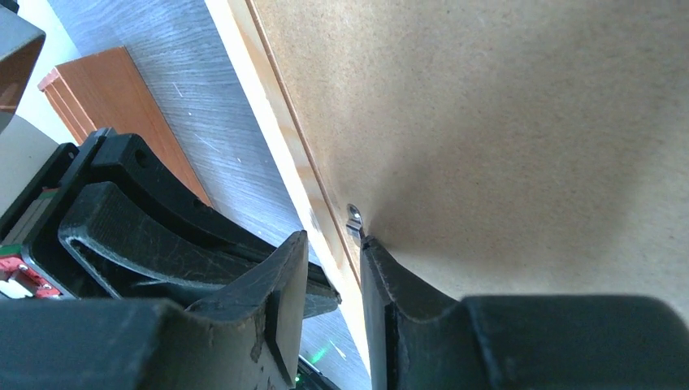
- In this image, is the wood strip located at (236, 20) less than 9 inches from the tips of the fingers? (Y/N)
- Y
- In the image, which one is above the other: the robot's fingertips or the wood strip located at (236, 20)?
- the wood strip located at (236, 20)
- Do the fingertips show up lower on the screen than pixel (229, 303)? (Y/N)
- N
